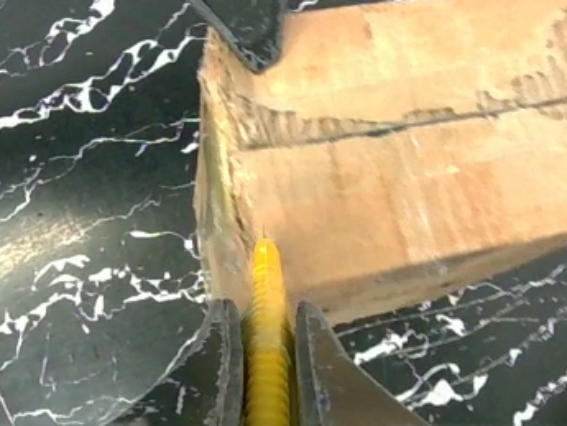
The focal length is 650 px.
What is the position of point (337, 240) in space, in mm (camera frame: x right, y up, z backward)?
(19, -10, -227)

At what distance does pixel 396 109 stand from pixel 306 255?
6.8cm

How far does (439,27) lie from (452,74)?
2.1cm

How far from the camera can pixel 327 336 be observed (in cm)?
11.7

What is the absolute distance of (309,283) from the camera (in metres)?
0.222

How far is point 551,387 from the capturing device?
17.79 inches

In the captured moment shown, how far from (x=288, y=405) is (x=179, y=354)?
0.318 m

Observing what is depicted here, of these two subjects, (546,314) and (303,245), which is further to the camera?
(546,314)

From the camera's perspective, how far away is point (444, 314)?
453mm

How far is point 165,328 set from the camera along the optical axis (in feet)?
1.380

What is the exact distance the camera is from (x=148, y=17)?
474 millimetres

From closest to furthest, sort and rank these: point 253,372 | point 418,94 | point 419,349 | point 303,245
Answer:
point 253,372 → point 303,245 → point 418,94 → point 419,349

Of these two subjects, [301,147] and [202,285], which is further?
[202,285]

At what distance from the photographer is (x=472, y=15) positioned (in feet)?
0.853

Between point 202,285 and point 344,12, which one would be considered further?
point 202,285

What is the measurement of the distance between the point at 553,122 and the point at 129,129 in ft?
0.957

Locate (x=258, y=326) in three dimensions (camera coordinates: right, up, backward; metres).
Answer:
(-0.005, -0.024, -0.135)

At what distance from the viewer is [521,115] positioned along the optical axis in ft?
0.823

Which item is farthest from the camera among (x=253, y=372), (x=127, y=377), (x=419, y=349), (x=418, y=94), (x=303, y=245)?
(x=419, y=349)

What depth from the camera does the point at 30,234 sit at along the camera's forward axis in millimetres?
422

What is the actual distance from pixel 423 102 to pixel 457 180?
0.033 meters

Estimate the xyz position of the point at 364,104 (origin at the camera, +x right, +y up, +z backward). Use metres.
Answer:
(0.030, 0.041, -0.244)

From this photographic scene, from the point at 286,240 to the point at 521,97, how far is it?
0.111m
